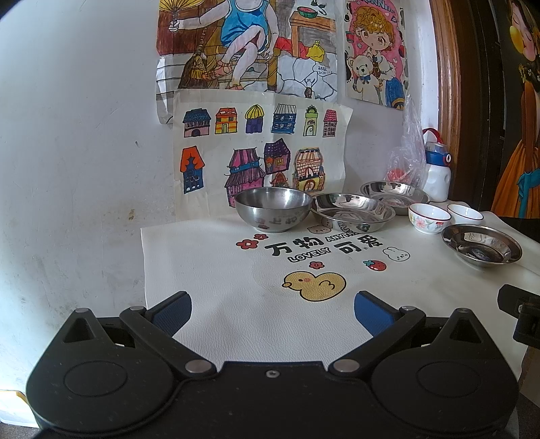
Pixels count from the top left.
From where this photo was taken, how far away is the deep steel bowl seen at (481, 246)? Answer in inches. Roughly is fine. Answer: It's 13 inches away.
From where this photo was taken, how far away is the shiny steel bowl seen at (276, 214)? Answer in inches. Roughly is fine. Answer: It's 15 inches away.
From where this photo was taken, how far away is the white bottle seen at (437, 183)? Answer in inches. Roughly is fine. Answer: It's 21 inches away.
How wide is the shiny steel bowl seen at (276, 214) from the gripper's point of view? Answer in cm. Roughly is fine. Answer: Somewhere near 11 centimeters.
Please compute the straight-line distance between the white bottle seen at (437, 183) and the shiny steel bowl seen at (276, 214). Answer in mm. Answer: I get 470 millimeters.
